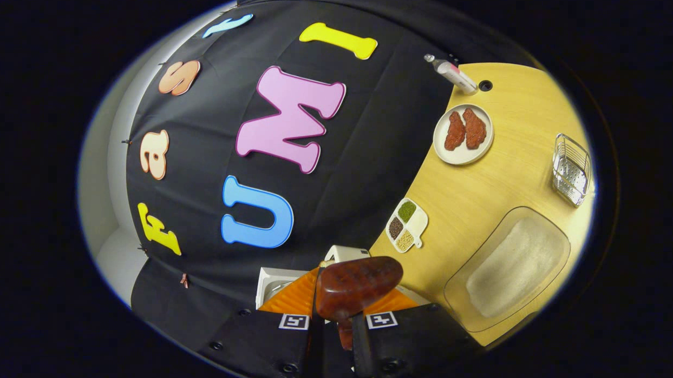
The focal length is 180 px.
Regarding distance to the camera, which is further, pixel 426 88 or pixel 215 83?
pixel 426 88

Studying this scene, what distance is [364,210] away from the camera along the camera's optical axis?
675mm

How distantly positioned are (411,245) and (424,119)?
52.8 centimetres

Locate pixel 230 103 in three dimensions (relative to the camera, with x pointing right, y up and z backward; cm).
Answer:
(-37.4, 34.5, -45.9)

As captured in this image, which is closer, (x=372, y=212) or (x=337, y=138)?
(x=337, y=138)

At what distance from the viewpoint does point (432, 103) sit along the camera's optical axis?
1.785ft

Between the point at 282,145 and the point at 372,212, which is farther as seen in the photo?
the point at 372,212

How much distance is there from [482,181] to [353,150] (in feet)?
1.388

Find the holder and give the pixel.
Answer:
(572,168)

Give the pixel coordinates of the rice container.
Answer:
(510, 268)

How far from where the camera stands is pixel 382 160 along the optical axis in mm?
610

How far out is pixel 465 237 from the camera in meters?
0.306

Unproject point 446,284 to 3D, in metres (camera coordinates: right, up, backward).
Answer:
(0.265, -0.258, -0.294)

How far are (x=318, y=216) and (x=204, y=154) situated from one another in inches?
20.67

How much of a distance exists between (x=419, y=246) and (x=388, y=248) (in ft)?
0.545

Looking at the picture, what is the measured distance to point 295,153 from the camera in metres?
0.563

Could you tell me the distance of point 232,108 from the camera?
468 mm

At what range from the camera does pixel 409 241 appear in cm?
47.4

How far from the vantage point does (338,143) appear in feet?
1.873
